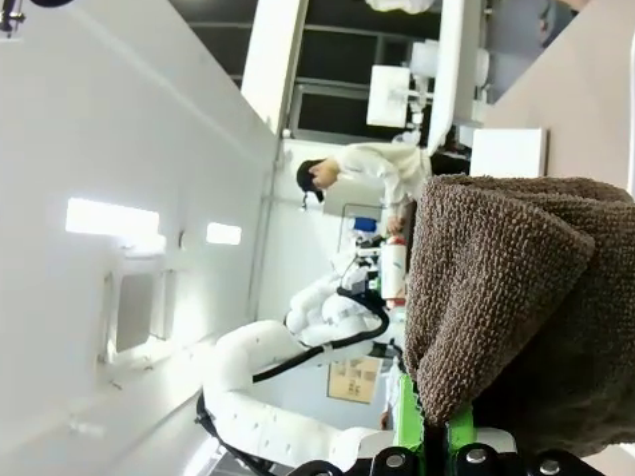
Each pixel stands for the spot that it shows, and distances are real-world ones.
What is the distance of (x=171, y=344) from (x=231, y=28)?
12.972ft

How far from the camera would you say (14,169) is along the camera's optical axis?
1.887m

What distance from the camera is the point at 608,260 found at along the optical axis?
4.46 inches

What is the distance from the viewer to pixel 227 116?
4430mm

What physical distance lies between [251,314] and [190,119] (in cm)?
283.2

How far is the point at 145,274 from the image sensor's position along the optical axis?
3.189 m

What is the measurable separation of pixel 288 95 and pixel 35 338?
457.6cm

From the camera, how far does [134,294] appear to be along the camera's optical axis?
3064mm

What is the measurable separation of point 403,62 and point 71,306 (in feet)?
16.350

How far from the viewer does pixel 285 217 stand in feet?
19.518

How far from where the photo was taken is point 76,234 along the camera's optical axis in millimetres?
2419

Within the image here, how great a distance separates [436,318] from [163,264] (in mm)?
3520

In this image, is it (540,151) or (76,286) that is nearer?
(540,151)

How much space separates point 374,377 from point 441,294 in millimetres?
3095

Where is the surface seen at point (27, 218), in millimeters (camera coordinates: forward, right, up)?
(2008, -1355, 104)

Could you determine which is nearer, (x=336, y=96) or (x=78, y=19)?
(x=78, y=19)

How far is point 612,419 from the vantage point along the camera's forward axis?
121 mm

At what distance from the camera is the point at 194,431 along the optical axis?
4206 millimetres

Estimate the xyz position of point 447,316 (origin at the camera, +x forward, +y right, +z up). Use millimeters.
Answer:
(123, 34, -20)

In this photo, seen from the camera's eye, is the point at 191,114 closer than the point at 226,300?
Yes

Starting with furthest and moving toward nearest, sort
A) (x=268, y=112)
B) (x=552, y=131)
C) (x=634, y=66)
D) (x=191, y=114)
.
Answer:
(x=268, y=112) → (x=191, y=114) → (x=552, y=131) → (x=634, y=66)

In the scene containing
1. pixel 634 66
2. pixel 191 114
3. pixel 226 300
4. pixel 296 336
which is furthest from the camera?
pixel 226 300

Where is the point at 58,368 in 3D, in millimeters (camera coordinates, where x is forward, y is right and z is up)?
(2277, -1381, -671)
